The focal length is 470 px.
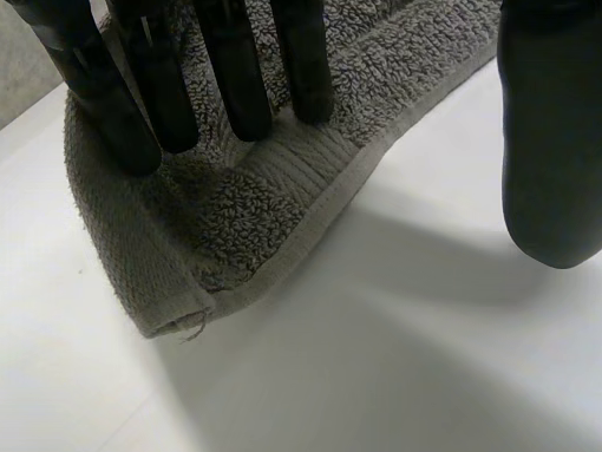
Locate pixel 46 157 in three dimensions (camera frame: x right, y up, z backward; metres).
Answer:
(-0.204, 0.055, -0.365)

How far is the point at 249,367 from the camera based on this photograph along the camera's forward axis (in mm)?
135

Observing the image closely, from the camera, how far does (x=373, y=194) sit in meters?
0.154

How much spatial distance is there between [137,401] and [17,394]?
0.065 meters

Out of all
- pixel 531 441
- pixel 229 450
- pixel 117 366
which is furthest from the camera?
pixel 117 366

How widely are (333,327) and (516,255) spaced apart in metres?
0.053

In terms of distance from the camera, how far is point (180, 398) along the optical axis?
13.9 centimetres

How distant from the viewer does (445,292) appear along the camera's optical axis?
126 millimetres

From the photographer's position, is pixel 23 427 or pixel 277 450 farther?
pixel 23 427

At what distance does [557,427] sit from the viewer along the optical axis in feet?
0.323

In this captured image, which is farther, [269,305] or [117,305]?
[117,305]

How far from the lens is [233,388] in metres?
0.133

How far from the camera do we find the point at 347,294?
5.42 inches

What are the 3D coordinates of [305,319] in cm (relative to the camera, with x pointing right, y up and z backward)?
(0.1, -2.8, -13.8)

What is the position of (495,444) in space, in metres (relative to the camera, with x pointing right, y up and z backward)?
(0.042, -0.047, -0.100)

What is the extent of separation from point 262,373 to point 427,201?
0.072 m

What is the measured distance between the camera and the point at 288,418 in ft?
0.398

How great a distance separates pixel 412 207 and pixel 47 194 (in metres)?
0.259

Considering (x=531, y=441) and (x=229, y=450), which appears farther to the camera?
(x=229, y=450)

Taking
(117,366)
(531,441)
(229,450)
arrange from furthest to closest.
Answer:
(117,366), (229,450), (531,441)

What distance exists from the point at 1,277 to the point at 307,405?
21.1cm

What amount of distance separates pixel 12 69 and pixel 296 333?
1.880ft

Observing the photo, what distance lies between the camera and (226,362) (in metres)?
0.140
